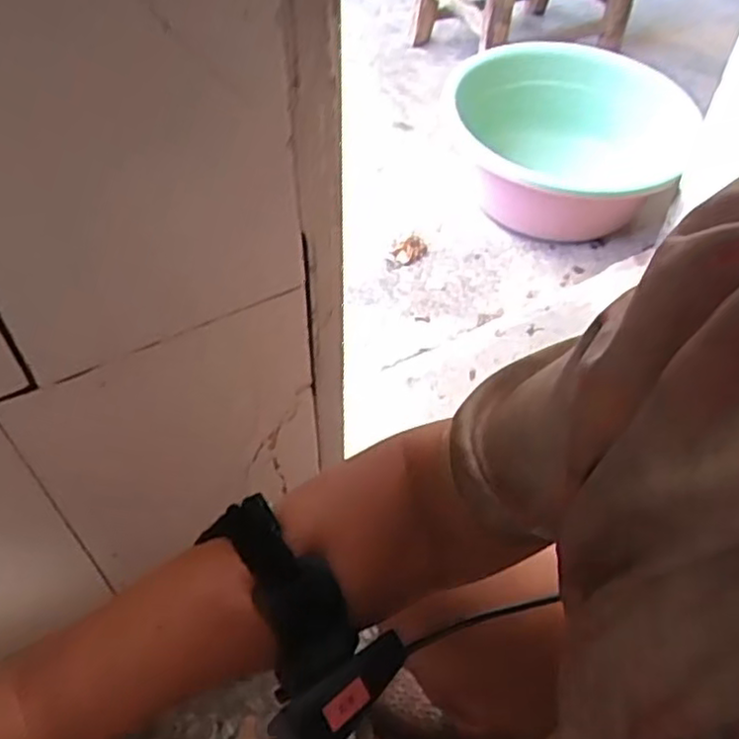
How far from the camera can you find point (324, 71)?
1.181 feet

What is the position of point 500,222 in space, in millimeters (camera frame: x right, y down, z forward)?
(244, -273, 1329)

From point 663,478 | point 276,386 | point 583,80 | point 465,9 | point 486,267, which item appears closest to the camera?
point 663,478

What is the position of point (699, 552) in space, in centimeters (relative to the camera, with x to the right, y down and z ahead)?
(10.8, 6.0, 23.4)

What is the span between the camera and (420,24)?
1896mm

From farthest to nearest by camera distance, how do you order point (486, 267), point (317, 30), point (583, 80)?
point (583, 80) → point (486, 267) → point (317, 30)

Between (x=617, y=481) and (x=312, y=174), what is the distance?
9.46 inches

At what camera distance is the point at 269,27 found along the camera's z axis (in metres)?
0.331

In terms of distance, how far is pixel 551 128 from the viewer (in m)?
1.472

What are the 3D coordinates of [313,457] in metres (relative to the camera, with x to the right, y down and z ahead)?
(-0.048, 0.076, 0.616)

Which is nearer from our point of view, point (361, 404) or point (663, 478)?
point (663, 478)

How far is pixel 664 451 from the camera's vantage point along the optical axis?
0.236 meters

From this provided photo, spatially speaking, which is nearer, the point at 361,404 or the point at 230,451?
the point at 230,451

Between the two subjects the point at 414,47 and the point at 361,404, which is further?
the point at 414,47

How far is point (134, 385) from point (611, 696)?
323 mm

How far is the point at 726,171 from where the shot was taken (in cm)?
114.4

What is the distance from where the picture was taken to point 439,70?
5.899ft

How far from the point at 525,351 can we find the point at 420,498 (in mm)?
786

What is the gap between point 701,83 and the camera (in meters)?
1.777

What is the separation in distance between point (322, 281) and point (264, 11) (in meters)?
0.181

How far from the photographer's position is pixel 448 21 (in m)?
1.829

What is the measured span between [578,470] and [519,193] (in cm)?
105.9

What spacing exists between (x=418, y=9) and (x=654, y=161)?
31.79 inches
